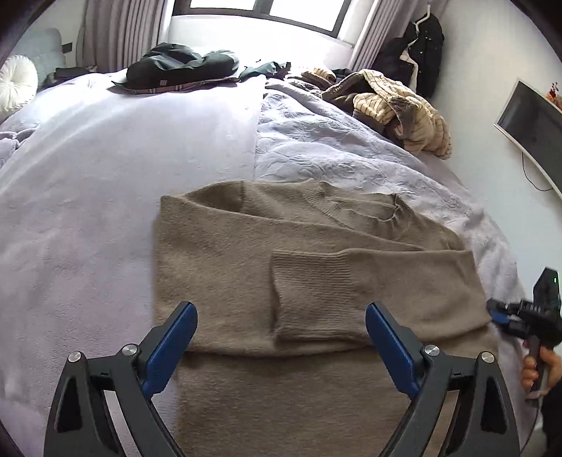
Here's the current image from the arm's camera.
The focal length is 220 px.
From the look of it, the bed near (100, 212) is 17.4 cm from the camera.
From the viewpoint of this photo, the surface at (346, 69) is 68.7 cm away.
The camera is separated from the surface at (397, 409) by 12.3 cm.
Between the collar near (351, 204) and the surface at (224, 133), the one that comes first in depth is the collar near (351, 204).
